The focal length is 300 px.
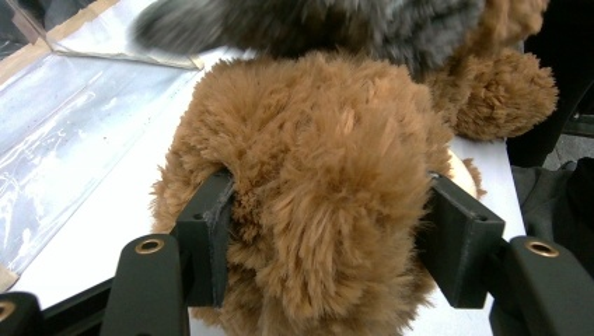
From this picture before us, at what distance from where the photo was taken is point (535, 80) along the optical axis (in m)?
0.20

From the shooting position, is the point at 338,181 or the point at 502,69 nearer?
the point at 338,181

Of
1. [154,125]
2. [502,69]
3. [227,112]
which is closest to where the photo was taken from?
[227,112]

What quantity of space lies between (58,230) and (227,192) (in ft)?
0.65

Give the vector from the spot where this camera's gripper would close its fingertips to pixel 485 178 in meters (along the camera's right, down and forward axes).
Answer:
(0.124, 0.001, 0.102)

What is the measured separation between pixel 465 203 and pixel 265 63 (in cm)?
7.2

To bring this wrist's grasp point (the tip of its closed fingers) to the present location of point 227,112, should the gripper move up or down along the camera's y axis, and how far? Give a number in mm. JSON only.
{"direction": "up", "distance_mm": 23}

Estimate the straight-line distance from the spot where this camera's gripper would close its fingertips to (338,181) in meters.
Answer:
0.04

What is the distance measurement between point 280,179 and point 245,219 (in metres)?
0.01

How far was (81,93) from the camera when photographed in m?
0.31

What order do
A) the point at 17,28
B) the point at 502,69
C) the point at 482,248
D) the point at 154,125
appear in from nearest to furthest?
the point at 482,248 < the point at 502,69 < the point at 154,125 < the point at 17,28

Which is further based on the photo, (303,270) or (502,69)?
(502,69)

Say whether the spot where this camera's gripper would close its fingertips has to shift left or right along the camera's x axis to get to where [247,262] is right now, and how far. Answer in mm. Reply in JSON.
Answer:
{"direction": "left", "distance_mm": 24}

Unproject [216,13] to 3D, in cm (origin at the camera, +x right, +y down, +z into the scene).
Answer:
(-2.8, -5.5, 10.8)

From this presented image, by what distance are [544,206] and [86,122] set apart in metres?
0.45

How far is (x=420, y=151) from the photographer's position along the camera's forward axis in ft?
0.28

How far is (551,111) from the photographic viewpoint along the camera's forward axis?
20.6 centimetres

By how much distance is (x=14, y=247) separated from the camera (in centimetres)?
20.3

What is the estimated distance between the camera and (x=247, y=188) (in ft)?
0.27

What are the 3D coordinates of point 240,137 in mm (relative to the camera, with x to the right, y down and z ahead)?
(-16, -8, 87)

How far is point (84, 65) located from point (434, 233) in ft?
1.32

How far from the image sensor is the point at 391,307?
0.08 metres

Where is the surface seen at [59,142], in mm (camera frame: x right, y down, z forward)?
(-207, -22, 264)

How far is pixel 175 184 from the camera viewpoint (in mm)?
95

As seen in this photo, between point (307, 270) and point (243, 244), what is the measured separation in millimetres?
21

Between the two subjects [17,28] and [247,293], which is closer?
[247,293]

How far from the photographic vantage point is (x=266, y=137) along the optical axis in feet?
0.28
